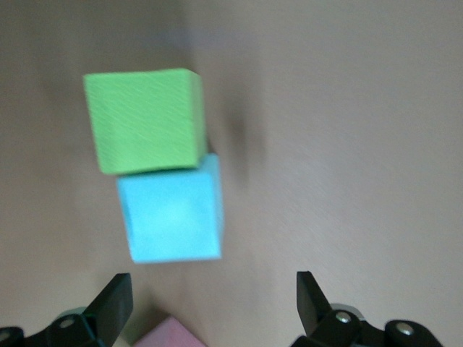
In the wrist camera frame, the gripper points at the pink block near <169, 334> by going down.
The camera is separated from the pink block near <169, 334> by 256 mm.
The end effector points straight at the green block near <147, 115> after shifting 39 mm to the left and 94 mm up.
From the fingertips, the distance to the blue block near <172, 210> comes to 48 mm.
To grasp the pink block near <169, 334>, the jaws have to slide left.
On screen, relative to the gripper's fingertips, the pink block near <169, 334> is lower.
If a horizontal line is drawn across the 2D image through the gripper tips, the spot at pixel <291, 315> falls below it.
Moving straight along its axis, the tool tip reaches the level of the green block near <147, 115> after 10 mm.
